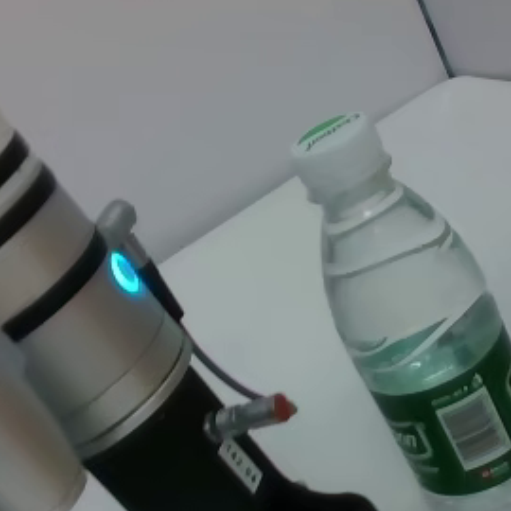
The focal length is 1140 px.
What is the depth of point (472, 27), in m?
0.905
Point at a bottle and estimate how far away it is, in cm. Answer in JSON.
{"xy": [422, 332], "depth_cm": 41.9}
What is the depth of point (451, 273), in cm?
41.9
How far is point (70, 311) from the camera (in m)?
0.327
